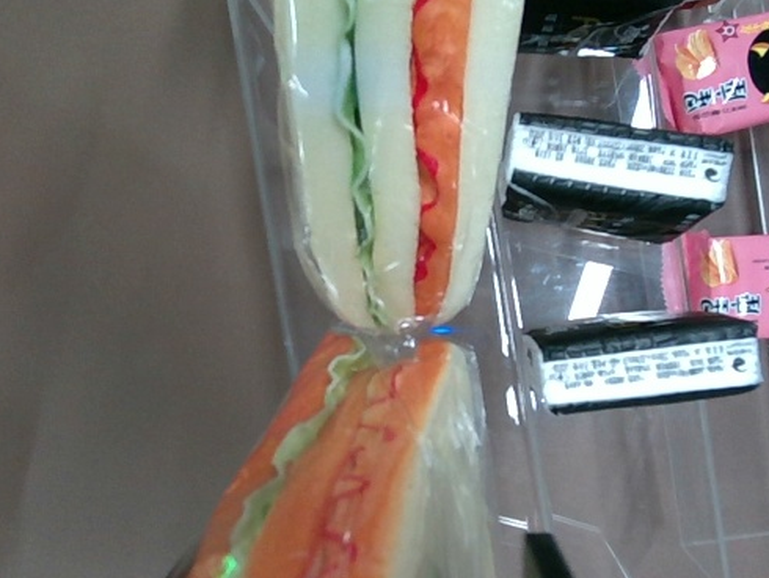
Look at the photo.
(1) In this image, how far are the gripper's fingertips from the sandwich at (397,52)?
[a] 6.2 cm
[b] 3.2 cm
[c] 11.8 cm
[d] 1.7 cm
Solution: c
